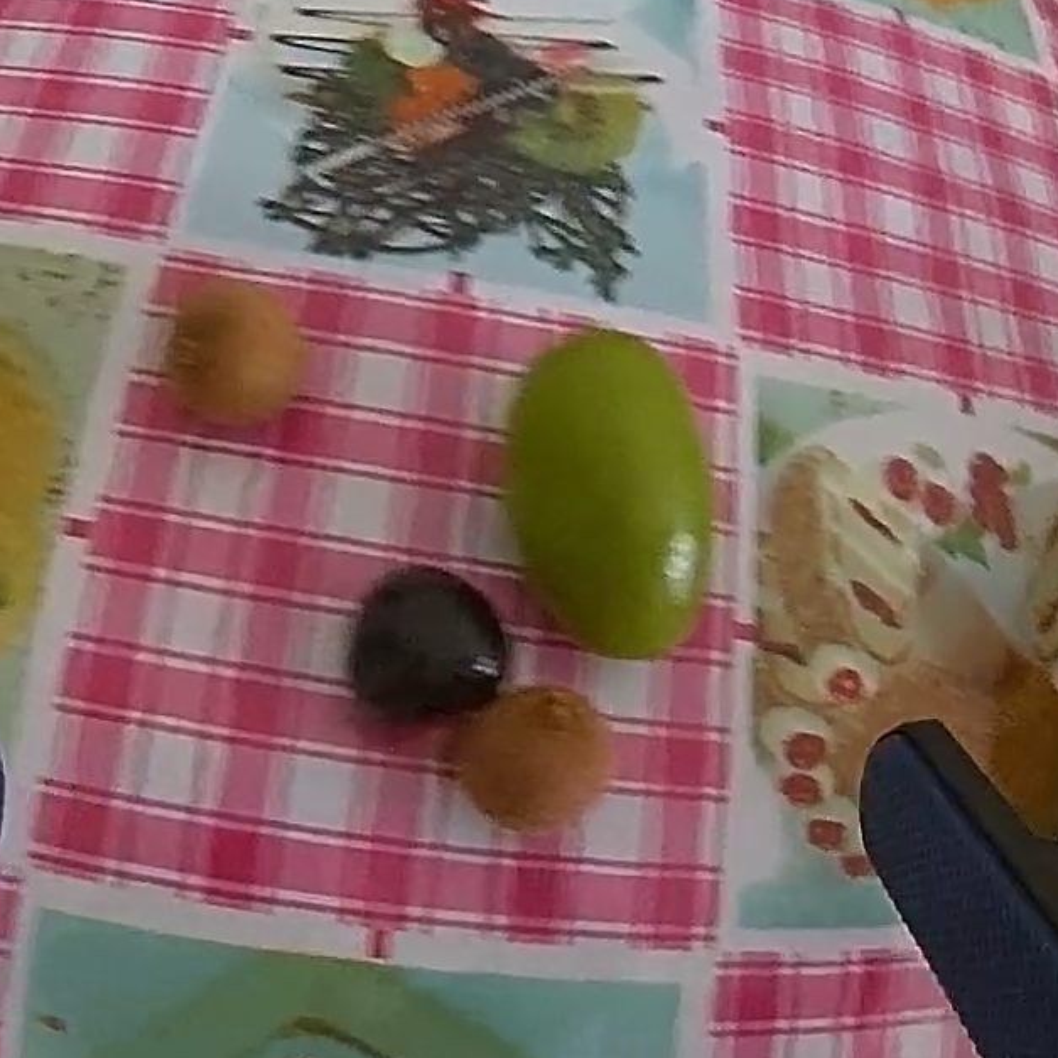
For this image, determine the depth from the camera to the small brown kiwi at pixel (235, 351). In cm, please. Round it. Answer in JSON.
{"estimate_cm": 17}
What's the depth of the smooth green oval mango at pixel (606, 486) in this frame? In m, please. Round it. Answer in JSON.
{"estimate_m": 0.16}
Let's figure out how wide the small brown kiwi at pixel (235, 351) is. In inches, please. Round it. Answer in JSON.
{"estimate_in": 1}
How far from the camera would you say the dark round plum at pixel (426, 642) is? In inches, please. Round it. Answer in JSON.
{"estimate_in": 6}
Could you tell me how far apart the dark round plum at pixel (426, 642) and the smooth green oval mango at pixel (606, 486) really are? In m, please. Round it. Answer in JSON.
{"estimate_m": 0.04}
